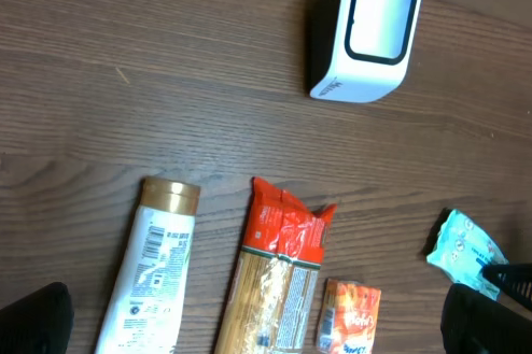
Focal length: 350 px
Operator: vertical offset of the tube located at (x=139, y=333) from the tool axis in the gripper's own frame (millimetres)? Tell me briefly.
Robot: A correction of 166 millimetres down.
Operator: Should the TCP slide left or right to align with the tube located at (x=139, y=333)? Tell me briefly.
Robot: Confirmed: left.
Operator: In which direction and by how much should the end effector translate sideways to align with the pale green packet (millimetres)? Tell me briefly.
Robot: About 268 millimetres right, I think.
